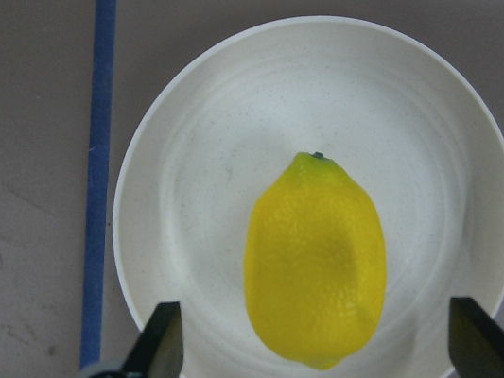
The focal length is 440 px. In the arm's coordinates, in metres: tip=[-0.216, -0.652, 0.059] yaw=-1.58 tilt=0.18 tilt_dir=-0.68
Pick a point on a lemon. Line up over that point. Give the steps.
Lemon: at (316, 264)
Going straight down, the gripper lands at: (307, 301)
Gap right in the picture ≈ 0.003 m
Gap up in the picture ≈ 0.014 m
Picture right, in the arm's axes = (cos(yaw), sin(yaw)) = (cos(-1.58), sin(-1.58)) = (-0.009, -1.000)
Picture up, in the arm's axes = (-sin(yaw), cos(yaw)) = (1.000, -0.009)
Move = gap right × picture right + gap up × picture up = 0.003 × (-0.009, -1.000) + 0.014 × (1.000, -0.009) = (0.014, -0.003) m
Goal = tip + move = (-0.216, -0.652) + (0.014, -0.003) = (-0.202, -0.655) m
Length of the move = √(0.014² + (-0.003)²) = 0.014 m
Lined up already (within 0.02 m)? 0.014 < 0.02, so yes
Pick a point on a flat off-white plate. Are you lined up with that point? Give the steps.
Flat off-white plate: at (212, 113)
Going straight down, the gripper lands at: (307, 301)
Gap right in the picture ≈ -0.038 m
Gap up in the picture ≈ 0.080 m
Picture right, in the arm's axes = (cos(yaw), sin(yaw)) = (cos(-1.58), sin(-1.58)) = (-0.009, -1.000)
Picture up, in the arm's axes = (-sin(yaw), cos(yaw)) = (1.000, -0.009)
Move = gap right × picture right + gap up × picture up = -0.038 × (-0.009, -1.000) + 0.080 × (1.000, -0.009) = (0.080, 0.037) m
Goal = tip + move = (-0.216, -0.652) + (0.080, 0.037) = (-0.136, -0.615) m
Length of the move = √(0.080² + 0.037²) = 0.088 m
Lined up (within 0.02 m)? 0.088 ≥ 0.02, so no
